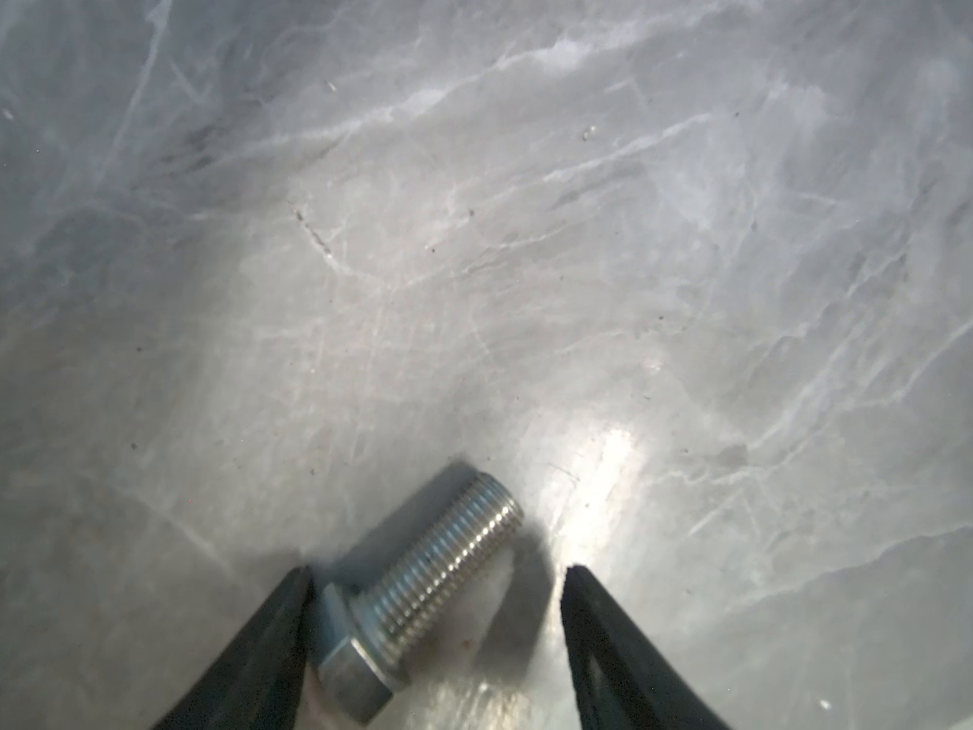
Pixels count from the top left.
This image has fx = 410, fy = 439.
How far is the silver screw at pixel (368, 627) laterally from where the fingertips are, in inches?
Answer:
0.6 to the left
